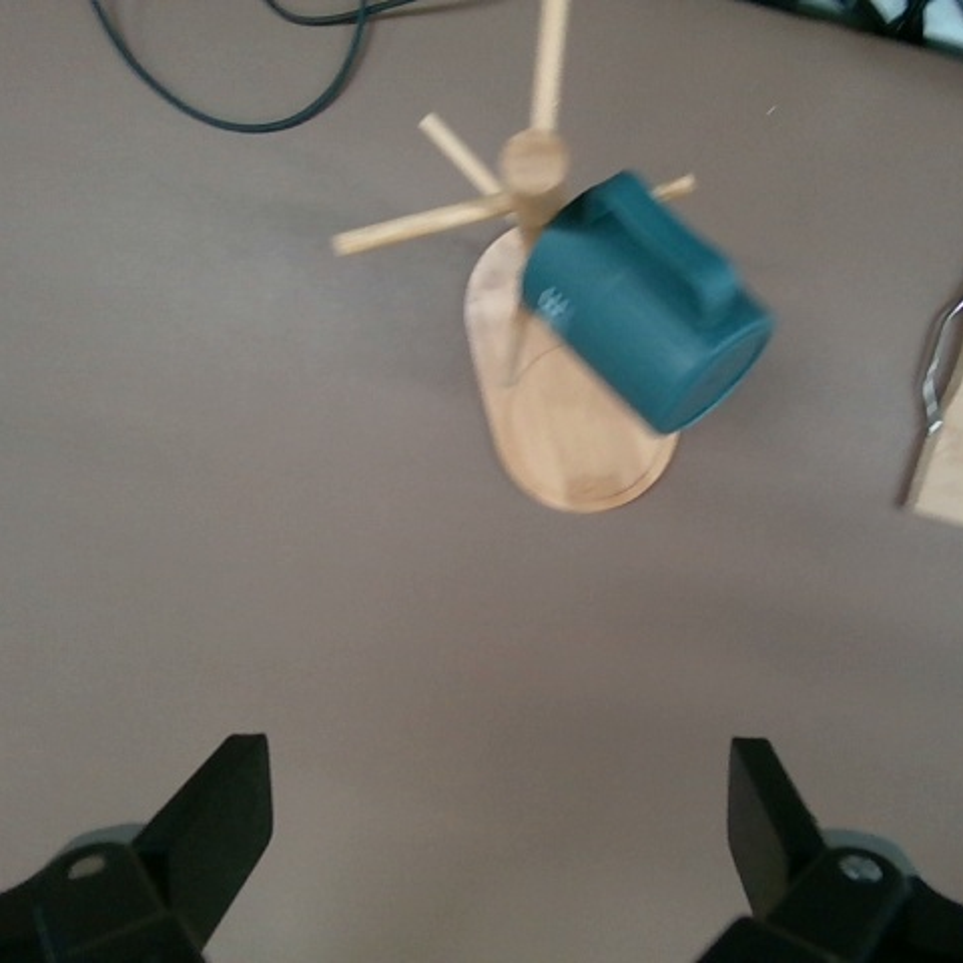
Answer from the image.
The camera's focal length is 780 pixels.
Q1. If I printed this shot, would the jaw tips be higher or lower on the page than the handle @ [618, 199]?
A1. lower

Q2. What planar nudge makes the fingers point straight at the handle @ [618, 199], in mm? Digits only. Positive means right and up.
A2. [39, 167]

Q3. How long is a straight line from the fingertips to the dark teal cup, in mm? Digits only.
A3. 216

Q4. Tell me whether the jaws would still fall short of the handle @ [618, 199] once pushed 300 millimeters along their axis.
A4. no

